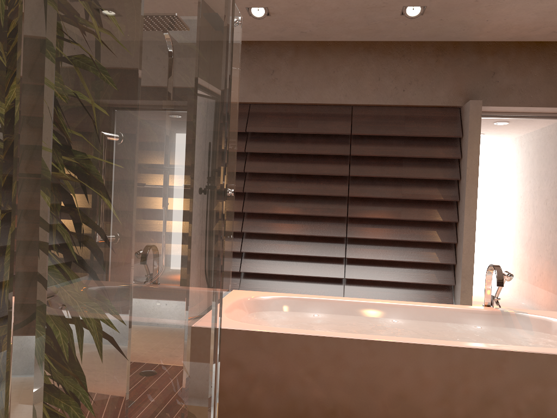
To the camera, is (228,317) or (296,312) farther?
(296,312)

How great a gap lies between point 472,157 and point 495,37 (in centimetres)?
99

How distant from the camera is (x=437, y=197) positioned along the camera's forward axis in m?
4.33

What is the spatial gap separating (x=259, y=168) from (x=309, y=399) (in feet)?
9.06

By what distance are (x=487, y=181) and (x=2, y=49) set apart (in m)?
4.88

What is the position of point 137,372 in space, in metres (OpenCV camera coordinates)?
(-0.10, 0.11, 0.33)

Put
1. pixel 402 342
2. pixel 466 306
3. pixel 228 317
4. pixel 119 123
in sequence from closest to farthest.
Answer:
pixel 119 123 < pixel 402 342 < pixel 228 317 < pixel 466 306

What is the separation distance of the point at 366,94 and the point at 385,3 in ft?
3.68

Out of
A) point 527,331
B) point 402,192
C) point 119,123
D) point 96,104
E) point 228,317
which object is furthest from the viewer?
point 402,192

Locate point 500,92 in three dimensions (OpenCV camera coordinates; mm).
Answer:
(1985, -1045, 4319)

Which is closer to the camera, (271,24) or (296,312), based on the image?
(296,312)

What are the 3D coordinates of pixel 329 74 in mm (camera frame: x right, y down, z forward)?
(480, -1253, 4508)

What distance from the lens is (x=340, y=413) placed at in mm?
2054

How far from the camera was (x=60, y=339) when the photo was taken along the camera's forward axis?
23 cm

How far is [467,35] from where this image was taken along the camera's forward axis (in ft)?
13.0

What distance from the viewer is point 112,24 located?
272 millimetres

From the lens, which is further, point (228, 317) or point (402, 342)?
point (228, 317)

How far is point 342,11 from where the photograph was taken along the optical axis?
3589mm

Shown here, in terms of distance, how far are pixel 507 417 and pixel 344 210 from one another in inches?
104

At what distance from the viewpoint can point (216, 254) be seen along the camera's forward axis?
1.74 ft

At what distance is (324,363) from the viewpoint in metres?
2.06

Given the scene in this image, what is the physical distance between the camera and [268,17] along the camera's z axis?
378 centimetres

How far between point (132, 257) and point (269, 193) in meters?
4.30
